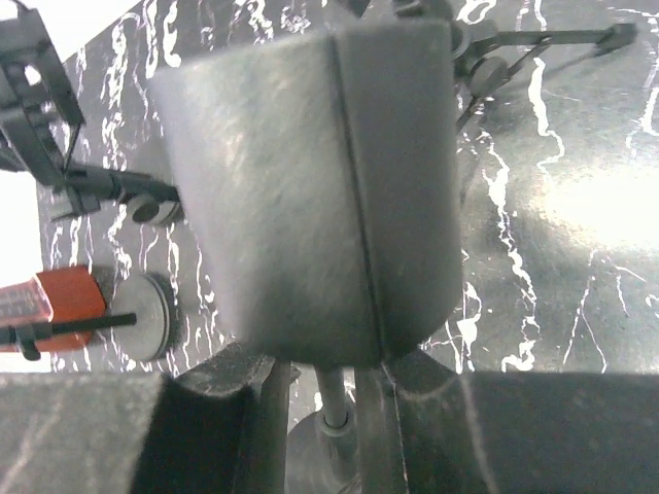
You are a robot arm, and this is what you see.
For this image, determine the depth of point (474, 115).
A: 46.8 cm
B: 30.8 cm
C: 71.2 cm
B

How far is point (512, 220) from point (227, 136)?
A: 27.2 cm
B: 14.8 cm
C: 8.1 cm
A

Depth check: which is nearer the camera, point (227, 136) or point (577, 334)?
A: point (227, 136)
B: point (577, 334)
A

What's the depth to point (497, 124)?
A: 10.7 cm
B: 29.9 cm
C: 17.9 cm
B

Depth estimate for point (466, 50), please.
A: 21.7 cm
B: 35.5 cm
A

Can you tell me which is farther away, point (512, 220) or point (295, 409)?
A: point (512, 220)
B: point (295, 409)
B

